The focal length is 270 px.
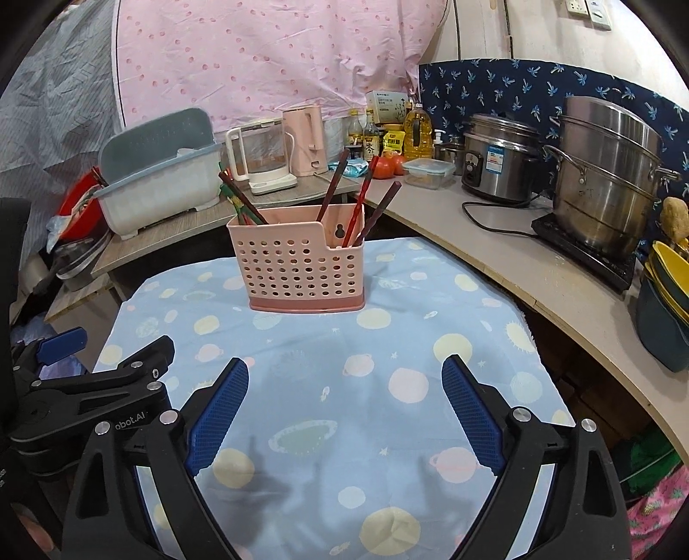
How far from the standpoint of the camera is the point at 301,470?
0.21m

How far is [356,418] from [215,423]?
217 millimetres

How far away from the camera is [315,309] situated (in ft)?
1.31

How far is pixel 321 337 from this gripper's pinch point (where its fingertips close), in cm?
23.5

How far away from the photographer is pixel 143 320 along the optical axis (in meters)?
0.39

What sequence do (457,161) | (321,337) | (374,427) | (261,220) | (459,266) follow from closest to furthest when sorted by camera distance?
1. (374,427)
2. (261,220)
3. (321,337)
4. (459,266)
5. (457,161)

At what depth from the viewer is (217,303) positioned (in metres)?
0.42

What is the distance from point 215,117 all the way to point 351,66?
0.60 meters

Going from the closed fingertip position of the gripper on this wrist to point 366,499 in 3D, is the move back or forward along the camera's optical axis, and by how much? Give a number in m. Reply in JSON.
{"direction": "forward", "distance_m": 0.060}

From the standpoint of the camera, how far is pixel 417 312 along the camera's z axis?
0.38 metres

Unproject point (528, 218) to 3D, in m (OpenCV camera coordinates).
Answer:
(0.503, -0.198, 0.598)

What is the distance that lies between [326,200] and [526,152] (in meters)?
0.61

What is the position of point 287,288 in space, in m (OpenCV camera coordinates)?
(-0.086, -0.002, 0.382)

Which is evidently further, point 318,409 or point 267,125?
point 267,125

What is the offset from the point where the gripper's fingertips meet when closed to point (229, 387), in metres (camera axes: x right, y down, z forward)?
(-0.044, -0.001, -0.043)

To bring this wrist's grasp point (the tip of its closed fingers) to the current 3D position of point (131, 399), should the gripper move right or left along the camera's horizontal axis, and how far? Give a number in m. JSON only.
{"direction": "left", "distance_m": 0.092}

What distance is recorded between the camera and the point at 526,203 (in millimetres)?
665

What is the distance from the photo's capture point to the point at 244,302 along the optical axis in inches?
16.75

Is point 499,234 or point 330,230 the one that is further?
point 499,234

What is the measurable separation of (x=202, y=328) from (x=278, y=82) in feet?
2.96

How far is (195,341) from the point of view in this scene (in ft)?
1.16

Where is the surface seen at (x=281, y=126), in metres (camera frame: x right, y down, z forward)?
(-0.194, -0.488, 0.677)

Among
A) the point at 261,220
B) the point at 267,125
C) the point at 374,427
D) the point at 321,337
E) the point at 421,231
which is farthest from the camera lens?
the point at 267,125

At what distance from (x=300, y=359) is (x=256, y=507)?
19.3cm

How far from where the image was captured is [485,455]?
0.06m

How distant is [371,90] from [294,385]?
1.23 m

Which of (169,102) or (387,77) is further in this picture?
(387,77)
